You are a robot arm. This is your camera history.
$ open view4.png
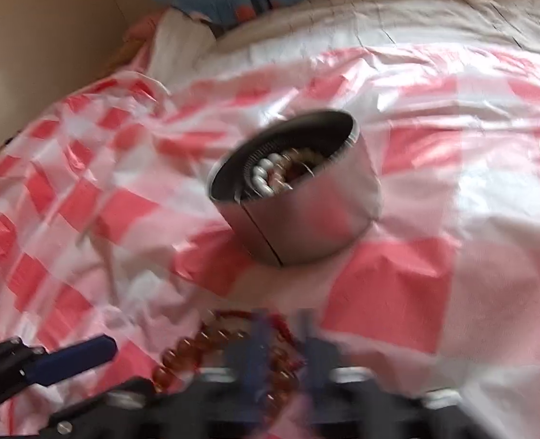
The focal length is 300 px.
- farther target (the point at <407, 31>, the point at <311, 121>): the point at <407, 31>
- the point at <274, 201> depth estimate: 138 mm
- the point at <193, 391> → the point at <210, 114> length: 324 mm
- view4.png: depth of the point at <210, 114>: 338 mm
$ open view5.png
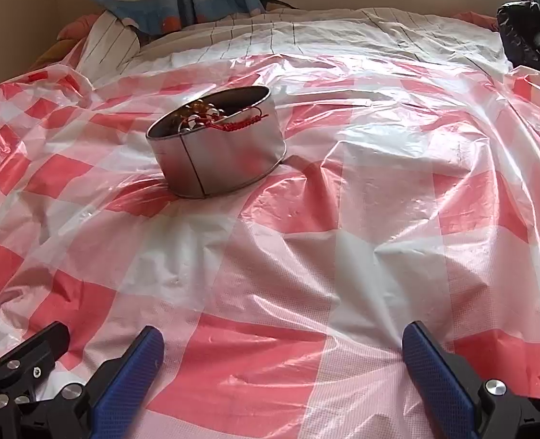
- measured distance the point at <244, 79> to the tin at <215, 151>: 215 mm
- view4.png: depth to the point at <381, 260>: 135 mm
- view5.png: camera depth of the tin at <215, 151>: 179 mm
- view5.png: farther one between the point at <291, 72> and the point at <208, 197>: the point at <291, 72>
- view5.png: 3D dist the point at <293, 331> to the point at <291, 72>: 341 mm
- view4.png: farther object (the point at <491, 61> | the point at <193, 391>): the point at <491, 61>
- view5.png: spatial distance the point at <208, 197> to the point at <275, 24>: 688 mm
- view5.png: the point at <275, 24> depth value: 660 mm
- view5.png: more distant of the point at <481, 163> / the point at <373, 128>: the point at <373, 128>
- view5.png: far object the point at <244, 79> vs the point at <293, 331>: the point at <244, 79>
